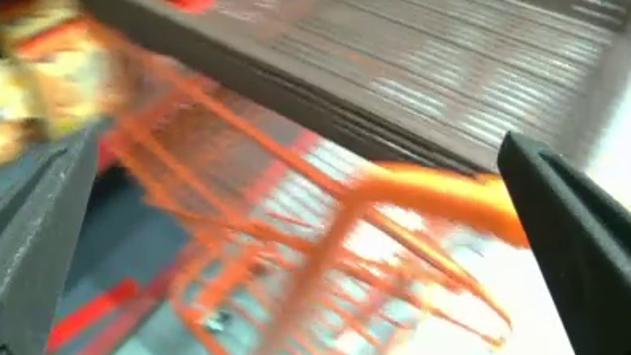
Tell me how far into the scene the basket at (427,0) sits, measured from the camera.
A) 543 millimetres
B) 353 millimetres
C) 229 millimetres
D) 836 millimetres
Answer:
A
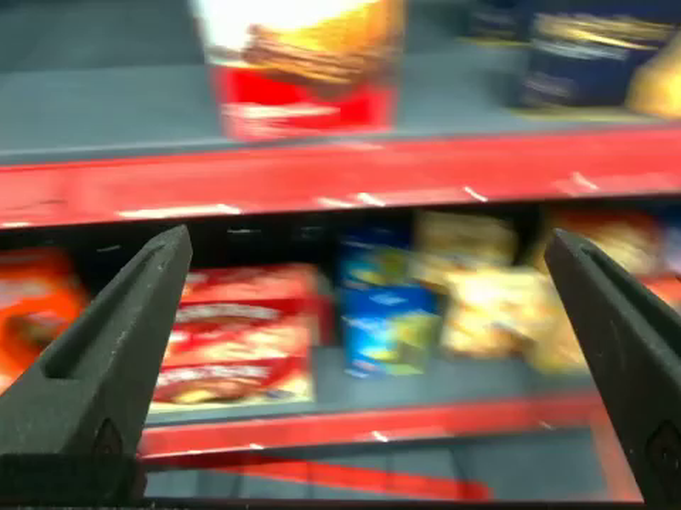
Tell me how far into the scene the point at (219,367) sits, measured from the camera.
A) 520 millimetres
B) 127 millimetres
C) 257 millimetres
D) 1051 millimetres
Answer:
A
